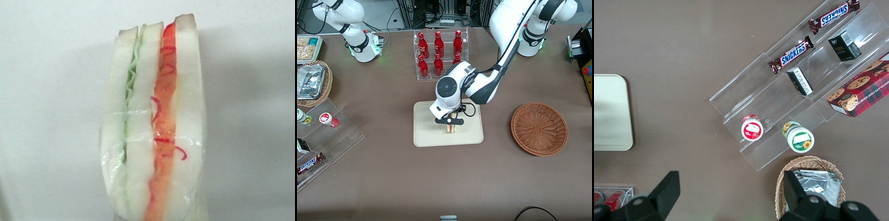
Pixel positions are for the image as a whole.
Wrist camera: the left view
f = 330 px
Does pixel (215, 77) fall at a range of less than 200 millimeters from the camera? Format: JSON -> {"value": false}
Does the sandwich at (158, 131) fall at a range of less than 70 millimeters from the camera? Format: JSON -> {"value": false}
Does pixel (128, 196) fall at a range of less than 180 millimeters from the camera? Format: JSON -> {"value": true}
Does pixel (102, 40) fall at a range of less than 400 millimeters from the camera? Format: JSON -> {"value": true}
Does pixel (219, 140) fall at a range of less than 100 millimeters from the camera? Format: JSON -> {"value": false}
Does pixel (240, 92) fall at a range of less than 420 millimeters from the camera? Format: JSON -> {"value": true}
